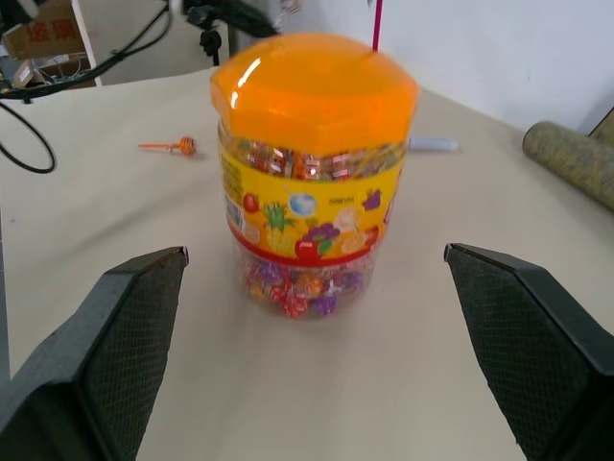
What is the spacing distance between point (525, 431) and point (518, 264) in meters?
0.031

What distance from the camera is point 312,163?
23.4 centimetres

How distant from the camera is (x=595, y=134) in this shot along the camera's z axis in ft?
1.884

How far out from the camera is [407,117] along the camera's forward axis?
238 mm

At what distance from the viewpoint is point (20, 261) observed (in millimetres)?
371

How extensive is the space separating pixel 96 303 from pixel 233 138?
0.618 ft

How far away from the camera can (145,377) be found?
2.87 inches

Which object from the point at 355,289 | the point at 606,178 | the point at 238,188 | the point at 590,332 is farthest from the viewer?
the point at 606,178

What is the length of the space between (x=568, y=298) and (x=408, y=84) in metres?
0.213

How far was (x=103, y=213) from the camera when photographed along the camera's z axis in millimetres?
427

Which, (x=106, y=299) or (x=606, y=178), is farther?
(x=606, y=178)

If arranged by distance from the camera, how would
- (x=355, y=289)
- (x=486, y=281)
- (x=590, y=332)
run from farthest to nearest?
(x=355, y=289), (x=486, y=281), (x=590, y=332)

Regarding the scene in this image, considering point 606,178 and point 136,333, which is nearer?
point 136,333

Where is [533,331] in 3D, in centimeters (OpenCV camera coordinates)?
(4.2, 1.8, 6.7)

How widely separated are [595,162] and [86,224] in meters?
0.638

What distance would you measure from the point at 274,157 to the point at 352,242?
0.288 feet

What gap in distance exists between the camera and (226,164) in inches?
10.00

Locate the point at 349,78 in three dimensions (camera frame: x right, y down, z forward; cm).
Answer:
(3.0, -9.4, 23.2)

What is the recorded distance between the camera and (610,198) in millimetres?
478

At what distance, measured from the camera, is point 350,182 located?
243 millimetres

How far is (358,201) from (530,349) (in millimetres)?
192

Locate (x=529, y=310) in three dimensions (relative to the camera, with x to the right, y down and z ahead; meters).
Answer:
(0.042, 0.014, 0.068)
